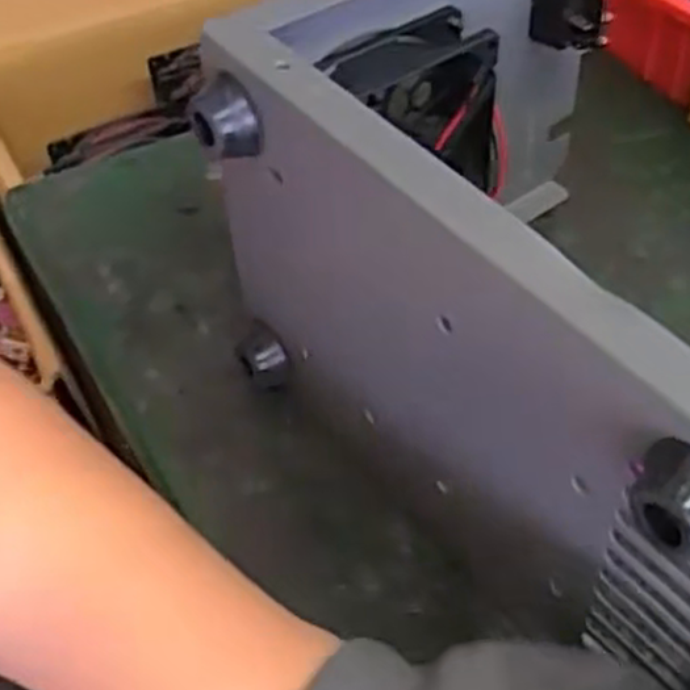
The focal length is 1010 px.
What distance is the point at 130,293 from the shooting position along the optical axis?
44.5cm

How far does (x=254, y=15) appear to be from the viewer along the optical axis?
1.032ft

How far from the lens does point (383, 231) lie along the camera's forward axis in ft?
0.90

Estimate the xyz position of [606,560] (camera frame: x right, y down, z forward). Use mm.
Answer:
(70, 58, 265)

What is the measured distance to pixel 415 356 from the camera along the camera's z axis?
301mm

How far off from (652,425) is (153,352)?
0.832ft

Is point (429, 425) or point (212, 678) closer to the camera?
point (212, 678)

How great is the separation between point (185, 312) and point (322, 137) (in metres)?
0.17

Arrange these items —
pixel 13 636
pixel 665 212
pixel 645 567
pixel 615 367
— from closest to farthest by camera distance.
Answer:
pixel 615 367 → pixel 645 567 → pixel 13 636 → pixel 665 212

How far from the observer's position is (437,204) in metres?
0.25

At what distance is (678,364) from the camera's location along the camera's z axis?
8.47 inches

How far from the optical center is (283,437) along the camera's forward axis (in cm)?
39.4

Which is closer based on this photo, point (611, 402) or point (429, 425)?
point (611, 402)

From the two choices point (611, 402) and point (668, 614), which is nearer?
point (611, 402)

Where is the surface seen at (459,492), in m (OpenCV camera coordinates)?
(0.037, 0.047, 0.323)

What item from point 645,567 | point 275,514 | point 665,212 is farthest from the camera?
point 665,212

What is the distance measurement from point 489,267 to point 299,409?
0.17 meters

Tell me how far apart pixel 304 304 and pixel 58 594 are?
0.412 feet

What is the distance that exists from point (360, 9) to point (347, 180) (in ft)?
0.28

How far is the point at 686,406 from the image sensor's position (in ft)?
0.69

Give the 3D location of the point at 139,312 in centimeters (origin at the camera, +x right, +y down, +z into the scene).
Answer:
(-8.5, -1.4, 43.9)

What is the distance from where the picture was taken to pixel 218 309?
43.4 cm

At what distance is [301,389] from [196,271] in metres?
0.08
